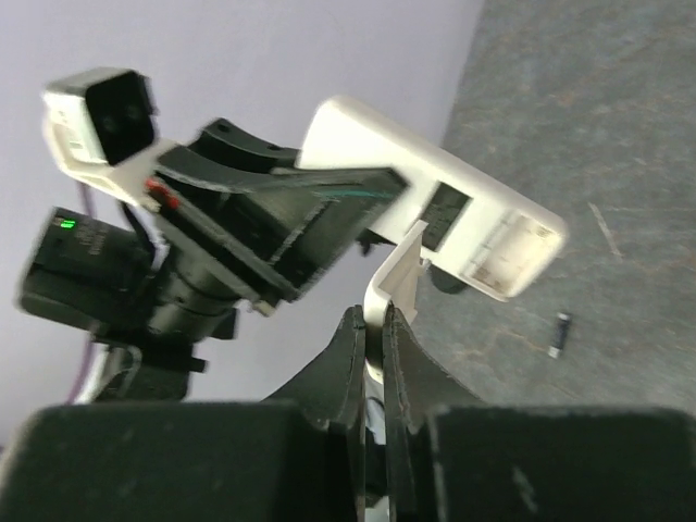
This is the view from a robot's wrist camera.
(1) I wonder if the spot at pixel (132, 436) is further away from the camera than the spot at pixel (8, 91).
Solution: No.
(2) Who's closer to the camera, the spot at pixel (400, 275) or the spot at pixel (487, 308)?
Solution: The spot at pixel (400, 275).
(3) Is it the case that the spot at pixel (14, 332) is closer to the camera than the spot at pixel (680, 64)?
Solution: No.
(4) Give me the range from the camera to the spot at pixel (683, 335).
Solution: 12.9 in.
(5) Straight-line distance, the spot at pixel (487, 308) to the spot at pixel (683, 335)?
Solution: 9.3 in.
(6) how far the spot at pixel (400, 275) from the spot at pixel (132, 436)
Solution: 4.2 in.
(7) What's the straight distance from the spot at pixel (14, 332) over to the spot at pixel (680, 64)?
Solution: 35.0 in.
